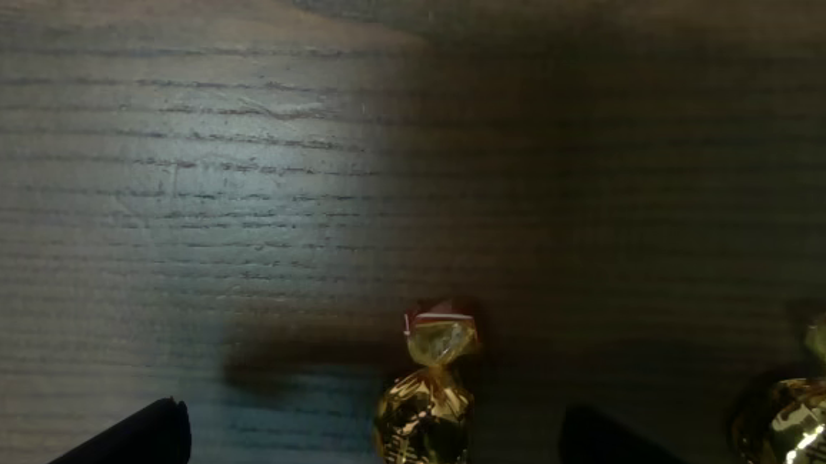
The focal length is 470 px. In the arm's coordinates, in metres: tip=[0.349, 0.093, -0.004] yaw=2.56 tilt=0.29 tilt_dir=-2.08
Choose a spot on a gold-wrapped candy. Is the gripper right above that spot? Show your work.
Gold-wrapped candy: pixel (426, 404)
Spot straight below the gripper: (381, 405)
Gap right in the image ≈ 0.010 m
Gap up in the image ≈ 0.002 m
Image right, in the arm's axes = (cos(yaw), sin(yaw)) = (cos(2.56), sin(2.56)) = (-0.836, 0.549)
Image up, in the arm's axes = (-sin(yaw), cos(yaw)) = (-0.549, -0.836)
Move = gap right × image right + gap up × image up = 0.010 × (-0.836, 0.549) + 0.002 × (-0.549, -0.836) = (-0.009, 0.004) m
New position = tip + move = (0.349, 0.093) + (-0.009, 0.004) = (0.340, 0.097) m
Distance to move = √((-0.009)² + 0.004²) = 0.010 m
Lined up (within 0.02 m)? 0.010 < 0.02, so yes
